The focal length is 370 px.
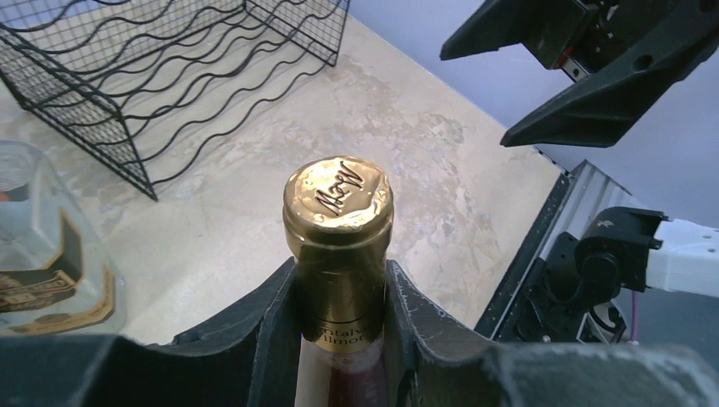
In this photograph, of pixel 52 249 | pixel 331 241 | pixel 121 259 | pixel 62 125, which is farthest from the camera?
pixel 62 125

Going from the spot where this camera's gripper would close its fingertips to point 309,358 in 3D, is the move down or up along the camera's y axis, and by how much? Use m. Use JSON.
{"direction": "down", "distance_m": 0.033}

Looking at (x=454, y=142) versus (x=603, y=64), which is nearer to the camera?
(x=603, y=64)

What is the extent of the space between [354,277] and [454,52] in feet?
0.769

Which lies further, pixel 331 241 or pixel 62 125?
pixel 62 125

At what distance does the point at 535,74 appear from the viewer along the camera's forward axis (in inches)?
24.52

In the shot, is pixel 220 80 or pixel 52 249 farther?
pixel 220 80

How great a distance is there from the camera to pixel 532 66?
620 millimetres

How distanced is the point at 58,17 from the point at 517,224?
70.8 cm

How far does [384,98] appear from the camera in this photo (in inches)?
24.14

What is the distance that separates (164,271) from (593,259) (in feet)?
1.467

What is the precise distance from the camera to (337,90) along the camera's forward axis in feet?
1.945

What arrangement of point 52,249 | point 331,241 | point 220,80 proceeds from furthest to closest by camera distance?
point 220,80 > point 52,249 > point 331,241

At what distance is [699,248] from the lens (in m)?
0.340

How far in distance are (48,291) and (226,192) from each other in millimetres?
225

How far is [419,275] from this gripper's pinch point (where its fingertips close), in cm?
31.7

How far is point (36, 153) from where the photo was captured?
20.2cm

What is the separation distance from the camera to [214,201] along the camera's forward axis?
0.428 meters

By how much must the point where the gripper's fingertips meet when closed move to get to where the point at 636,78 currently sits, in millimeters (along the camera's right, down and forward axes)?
(166, -98, 63)

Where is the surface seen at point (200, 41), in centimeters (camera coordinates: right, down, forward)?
(-25.4, -25.2, 56.2)

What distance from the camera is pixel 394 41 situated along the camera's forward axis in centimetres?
75.4

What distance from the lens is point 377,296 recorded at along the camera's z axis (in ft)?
0.392

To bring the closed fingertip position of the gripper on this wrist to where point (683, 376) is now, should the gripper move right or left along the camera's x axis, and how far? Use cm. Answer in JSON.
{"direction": "right", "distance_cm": 3.5}

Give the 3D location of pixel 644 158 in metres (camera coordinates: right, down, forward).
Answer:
(0.467, -0.077, 0.603)

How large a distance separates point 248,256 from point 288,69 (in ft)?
1.084

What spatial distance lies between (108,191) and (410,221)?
35.8 cm

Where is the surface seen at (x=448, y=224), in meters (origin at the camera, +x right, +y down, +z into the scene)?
(0.117, 0.027, 0.507)
